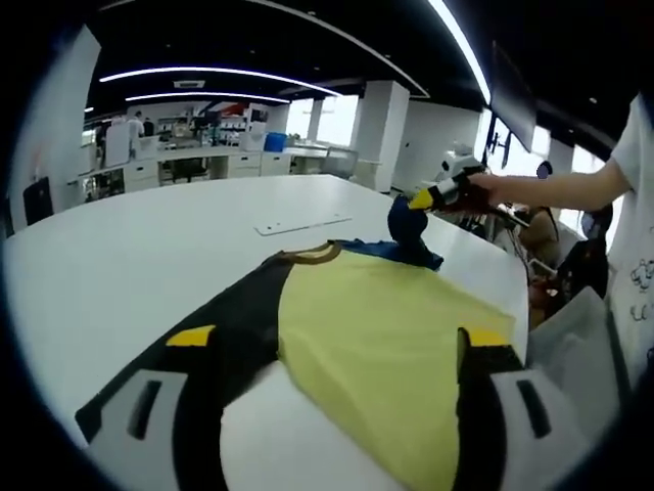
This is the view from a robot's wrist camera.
Which lies at the greater depth: the point at column 331, row 117 or the point at column 287, row 308? Format: JSON
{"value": "point at column 331, row 117"}
What depth does the camera see the point at column 209, row 173 at? Report lengths in inches. Format: JSON
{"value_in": 98}
How far is the point at column 381, row 281 from me, looking through this camera? Report lengths in inches. Format: JSON
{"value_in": 15}
What's the camera's distance to the point at column 492, row 194? Report lengths in inches. Format: JSON
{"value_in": 13}
